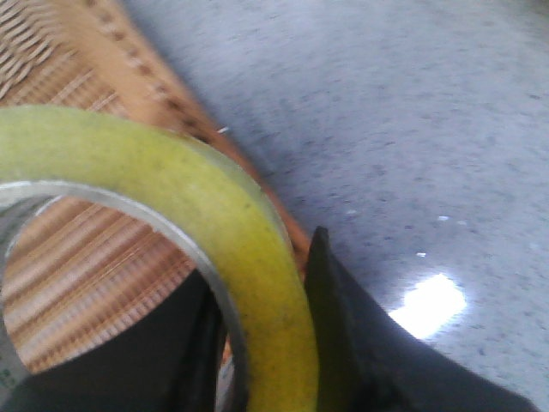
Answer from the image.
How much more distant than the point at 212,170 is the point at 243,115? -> Around 0.178 m
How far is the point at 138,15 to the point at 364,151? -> Around 0.177 m
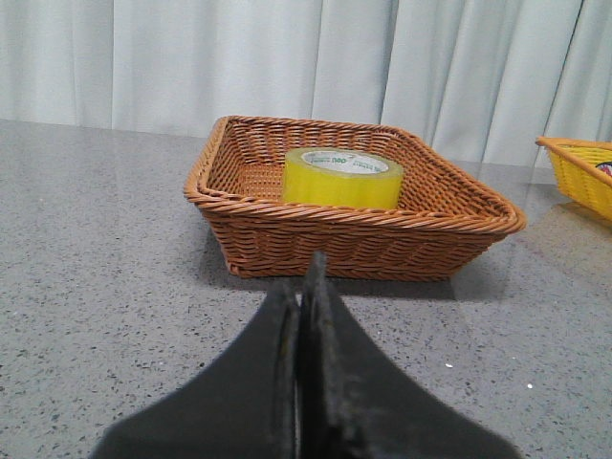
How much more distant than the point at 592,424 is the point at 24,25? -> Around 0.446 m
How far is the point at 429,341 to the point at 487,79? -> Around 0.611 m
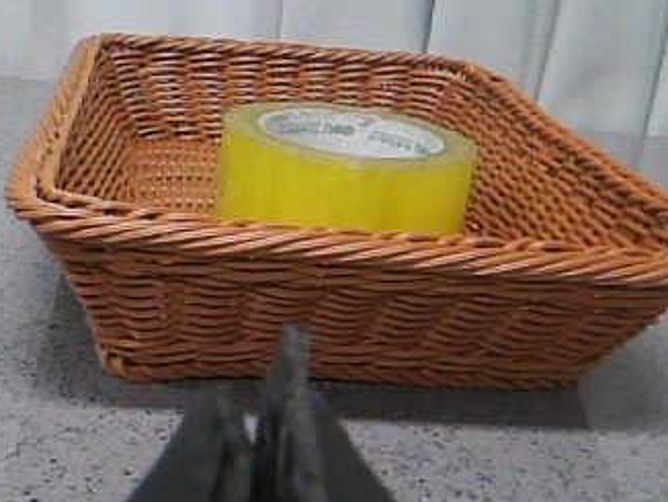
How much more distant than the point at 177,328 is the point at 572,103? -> Around 0.499 m
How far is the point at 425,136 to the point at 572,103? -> Around 0.397 m
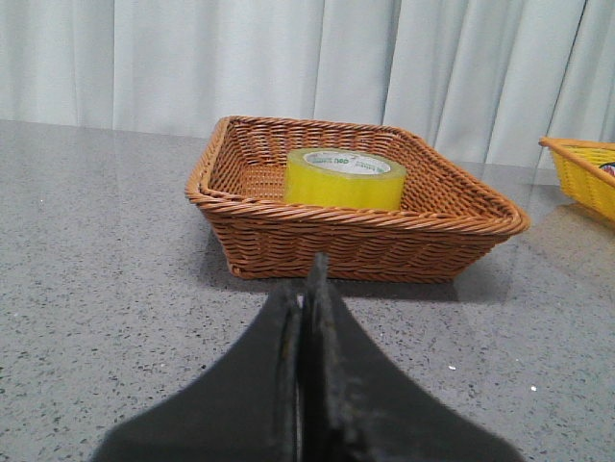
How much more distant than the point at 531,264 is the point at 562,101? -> Around 0.364 m
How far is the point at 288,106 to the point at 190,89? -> Around 0.155 m
